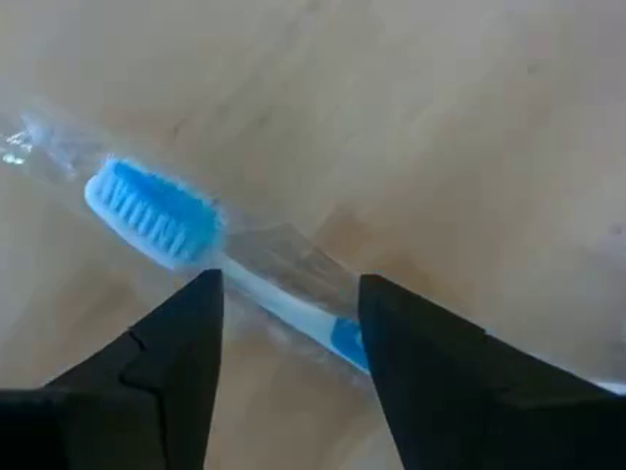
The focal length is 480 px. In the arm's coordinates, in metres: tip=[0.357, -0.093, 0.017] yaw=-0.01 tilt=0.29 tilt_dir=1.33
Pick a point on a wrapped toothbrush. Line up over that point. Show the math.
Wrapped toothbrush: pixel (202, 240)
Spot straight below the gripper: (286, 283)
Gap right in the picture ≈ -0.020 m
Gap up in the picture ≈ 0.012 m
Picture right, in the arm's axes = (cos(yaw), sin(yaw)) = (cos(-0.01), sin(-0.01)) = (1.000, -0.010)
Picture up, in the arm's axes = (-sin(yaw), cos(yaw)) = (0.010, 1.000)
Move = gap right × picture right + gap up × picture up = -0.020 × (1.000, -0.010) + 0.012 × (0.010, 1.000) = (-0.020, 0.012) m
Goal = tip + move = (0.357, -0.093) + (-0.020, 0.012) = (0.337, -0.081) m
Length of the move = √((-0.020)² + 0.012²) = 0.023 m
Lined up already (within 0.02 m)? 0.023 ≥ 0.02, so no
